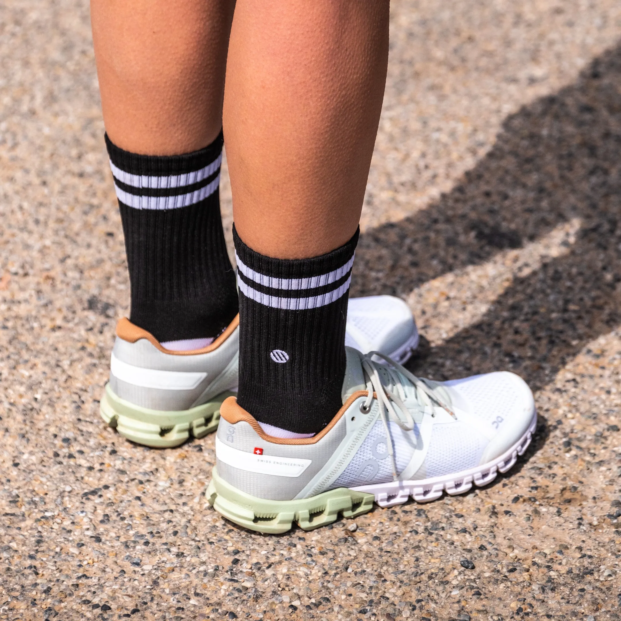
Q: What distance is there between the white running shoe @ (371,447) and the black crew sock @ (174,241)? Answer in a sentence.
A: The black crew sock @ (174,241) lies at a distance from the white running shoe @ (371,447) of about 21.9 cm.
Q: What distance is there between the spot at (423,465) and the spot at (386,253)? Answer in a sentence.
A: The spot at (386,253) lies at a distance from the spot at (423,465) of about 34.9 cm.
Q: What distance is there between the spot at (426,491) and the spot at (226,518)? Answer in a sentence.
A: The spot at (226,518) lies at a distance from the spot at (426,491) of about 15.8 cm.
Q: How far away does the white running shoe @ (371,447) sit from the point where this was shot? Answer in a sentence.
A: The camera sees the white running shoe @ (371,447) at a depth of 89.9 cm.
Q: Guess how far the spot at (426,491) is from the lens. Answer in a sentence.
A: In this image, the depth of the spot at (426,491) is roughly 92.9 cm.
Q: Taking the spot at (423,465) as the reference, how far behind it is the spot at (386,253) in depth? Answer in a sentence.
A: Along the optical axis, the spot at (386,253) is offset behind the spot at (423,465) by 29.9 cm.
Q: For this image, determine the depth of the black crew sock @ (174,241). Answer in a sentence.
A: The image puts the black crew sock @ (174,241) at a depth of 91.5 cm.
